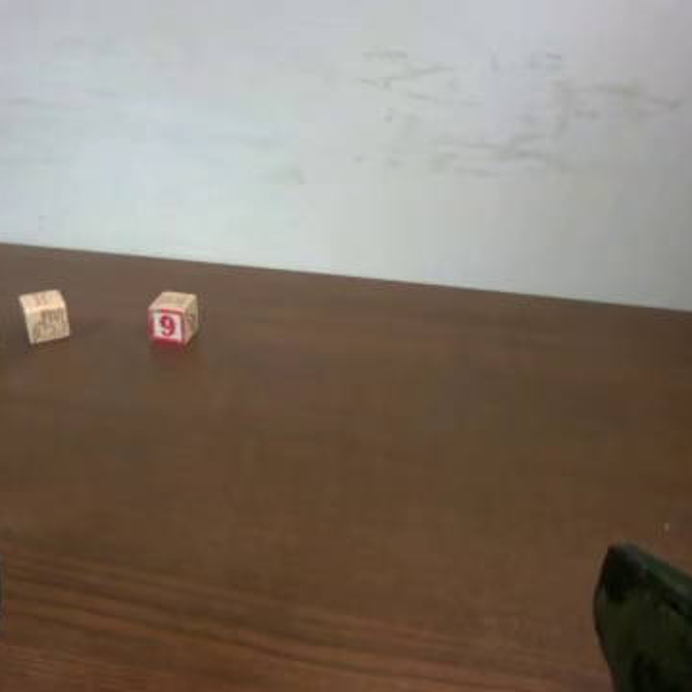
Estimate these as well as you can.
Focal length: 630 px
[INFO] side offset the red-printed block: left by 9.7 cm
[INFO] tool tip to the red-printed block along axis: 38.0 cm
